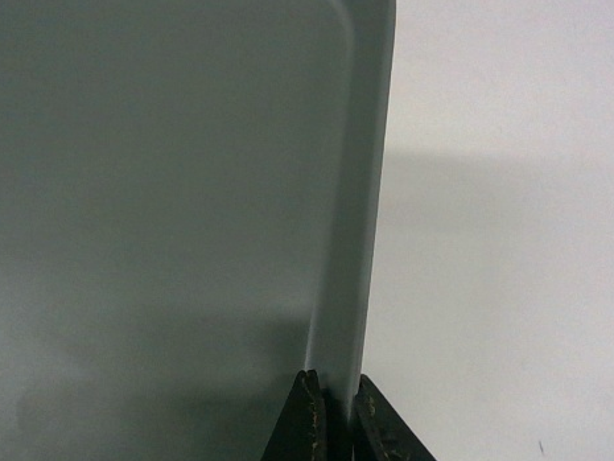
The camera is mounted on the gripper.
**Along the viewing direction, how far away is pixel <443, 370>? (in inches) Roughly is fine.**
9

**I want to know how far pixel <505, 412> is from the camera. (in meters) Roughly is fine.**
0.21

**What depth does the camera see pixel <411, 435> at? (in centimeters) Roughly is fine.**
8

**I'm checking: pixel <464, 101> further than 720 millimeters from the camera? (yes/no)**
no

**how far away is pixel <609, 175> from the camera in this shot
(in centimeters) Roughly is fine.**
27

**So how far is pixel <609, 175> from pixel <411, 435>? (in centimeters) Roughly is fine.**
24

